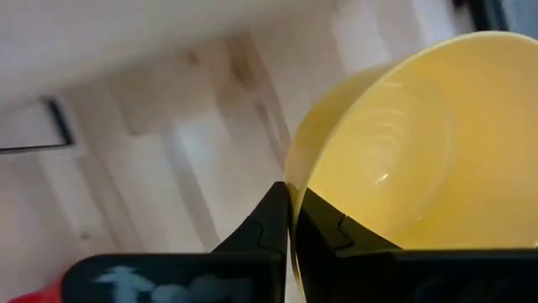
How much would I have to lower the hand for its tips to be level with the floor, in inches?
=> I'd estimate 6.4 inches.
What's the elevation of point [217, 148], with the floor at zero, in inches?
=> It's 0.0 inches up.
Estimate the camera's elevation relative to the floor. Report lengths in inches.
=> It's 10.6 inches up.
